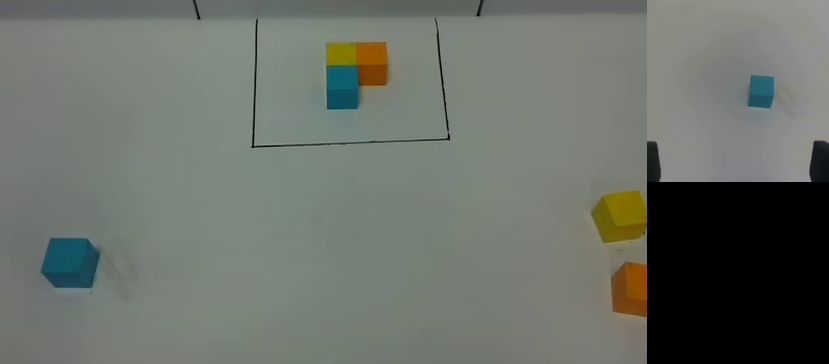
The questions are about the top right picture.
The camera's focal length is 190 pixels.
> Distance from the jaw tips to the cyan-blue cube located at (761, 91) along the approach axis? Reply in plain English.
The cyan-blue cube located at (761, 91) is 23.6 centimetres ahead.
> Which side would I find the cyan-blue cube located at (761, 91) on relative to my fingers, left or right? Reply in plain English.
Right for the cyan-blue cube located at (761, 91).
